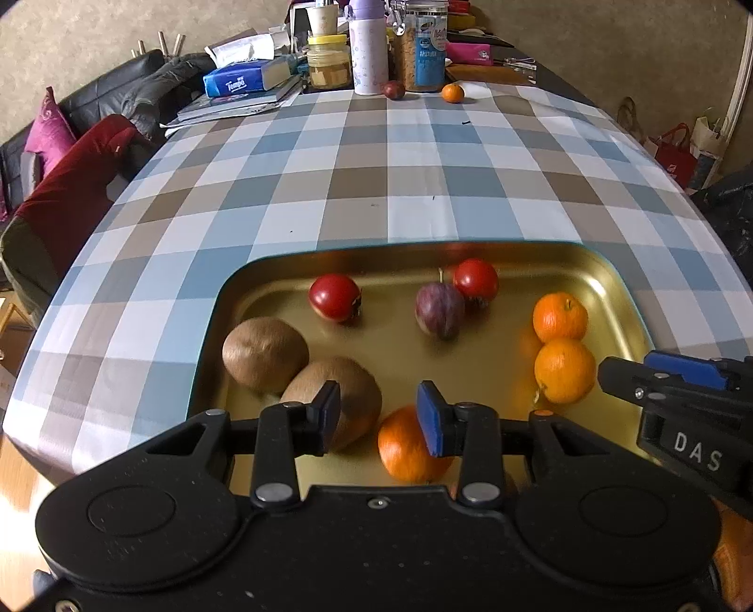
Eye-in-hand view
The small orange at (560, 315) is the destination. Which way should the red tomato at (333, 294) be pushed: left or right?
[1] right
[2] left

[1] right

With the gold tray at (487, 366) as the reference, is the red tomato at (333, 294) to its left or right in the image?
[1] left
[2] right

[1] left

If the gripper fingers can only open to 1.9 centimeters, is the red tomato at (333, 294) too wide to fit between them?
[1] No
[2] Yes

[2] Yes

